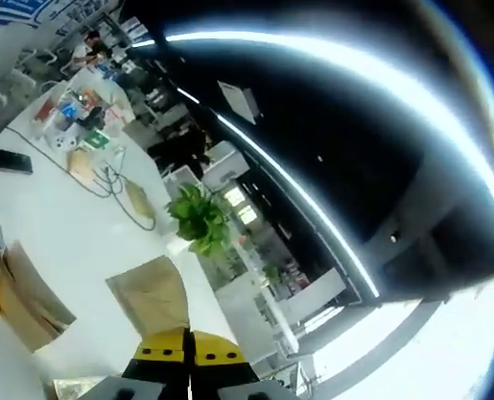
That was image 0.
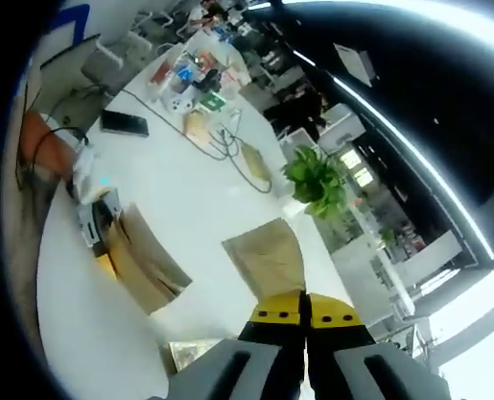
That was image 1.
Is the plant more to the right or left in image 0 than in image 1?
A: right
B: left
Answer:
B
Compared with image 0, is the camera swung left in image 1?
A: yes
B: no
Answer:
A
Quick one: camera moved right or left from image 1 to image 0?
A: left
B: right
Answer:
B
